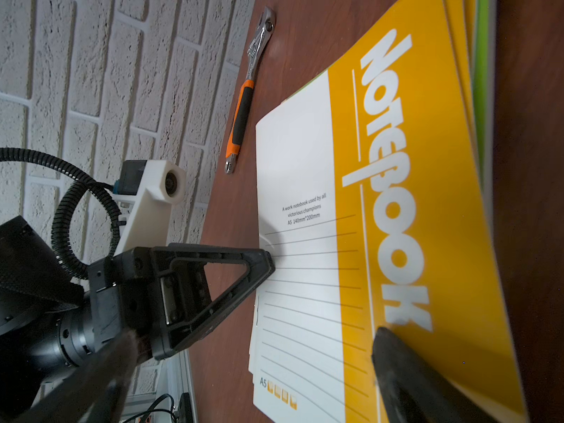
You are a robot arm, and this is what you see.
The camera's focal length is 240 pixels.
The camera is separated from point (x=306, y=171) by 175 millimeters.
The camera is separated from point (x=11, y=50) by 296 millimeters.
The camera is separated from point (x=436, y=276) by 100 millimeters.
